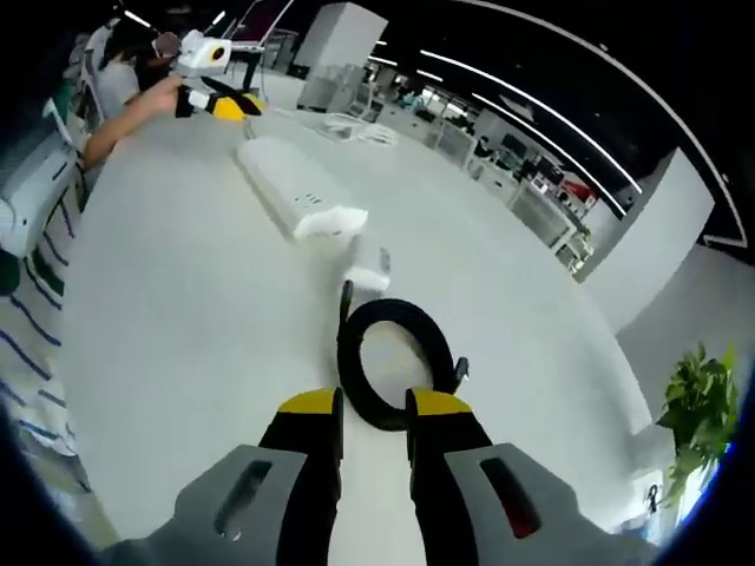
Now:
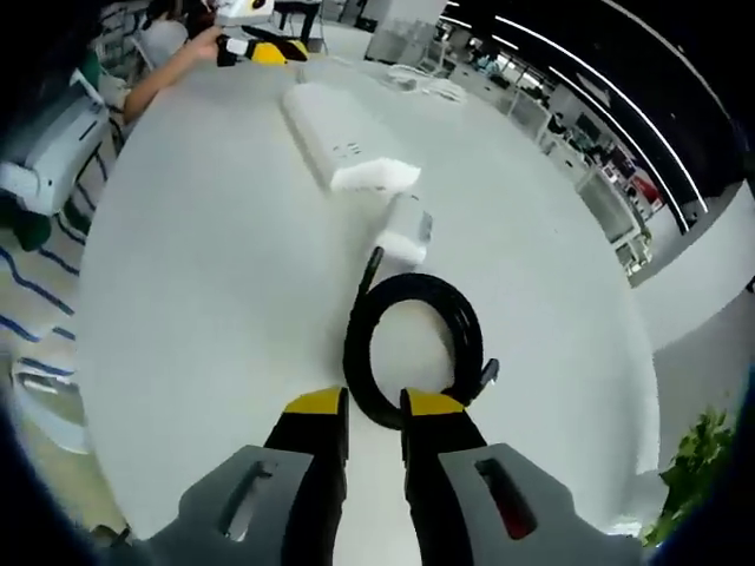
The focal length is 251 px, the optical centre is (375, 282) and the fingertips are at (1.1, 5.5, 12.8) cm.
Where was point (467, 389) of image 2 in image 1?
[447, 386]
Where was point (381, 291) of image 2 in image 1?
[358, 317]
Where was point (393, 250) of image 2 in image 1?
[360, 282]
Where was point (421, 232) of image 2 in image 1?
[382, 264]
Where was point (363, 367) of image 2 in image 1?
[358, 376]
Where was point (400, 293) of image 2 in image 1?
[374, 316]
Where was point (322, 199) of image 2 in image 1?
[287, 246]
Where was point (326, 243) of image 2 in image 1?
[297, 283]
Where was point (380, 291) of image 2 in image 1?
[357, 317]
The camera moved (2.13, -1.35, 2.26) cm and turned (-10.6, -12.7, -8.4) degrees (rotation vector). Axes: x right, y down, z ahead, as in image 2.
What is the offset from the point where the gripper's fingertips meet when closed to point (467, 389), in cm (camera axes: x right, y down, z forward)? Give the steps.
Match in image 1: (447, 386)
Lens distortion: large, but it mostly cancels out here
Corrected for the turn = (447, 386) rotated by (10.6, 12.7, 8.4) degrees = (492, 355)
Parallax in y = 355 - 389 = -34 px
Pixels from centre = 355 - 282 = 73 px
Depth = (focal length * move down - pixels from centre * move ahead) / parallax = (251 * (-1.35) - 73 * 2.26) / (-34) = (-338.85 - 164.98) / (-34) = -503.83 / (-34) = 14.8 cm
Right of the camera ~ 6.1 cm
Down from the camera ~ 7.1 cm
From the fingertips = (right, down, depth) - fingertips = (6.1, 7.1, 14.8) - (1.1, 5.5, 12.8) = (5.0, 1.6, 2.0) cm
Between the fingers? no
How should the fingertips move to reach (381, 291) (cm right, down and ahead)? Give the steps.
Match in image 1: (358, 317)
Lens distortion: small
Corrected for the turn = (358, 317) rotated by (10.6, 12.7, 8.4) degrees = (412, 272)
Parallax in x = 412 - 381 = 31 px
Pixels from centre = 412 - 375 = 37 px
Depth = (focal length * move right - pixels from centre * move ahead) / parallax = (251 * 2.13 - 37 * 2.26) / 31 = (534.63 - 83.62) / 31 = 451.01 / 31 = 14.5 cm
Right of the camera = (x - centre x) * depth / focal length = (381 - 375) * 14.5 / 251 = 0.3 cm
Down from the camera = (y - centre y) * depth / focal length = (291 - 282) * 14.5 / 251 = 0.5 cm
From the fingertips = (right, down, depth) - fingertips = (0.3, 0.5, 14.5) - (1.1, 5.5, 12.8) = (-0.8, -5.0, 1.7) cm
Between the fingers? no
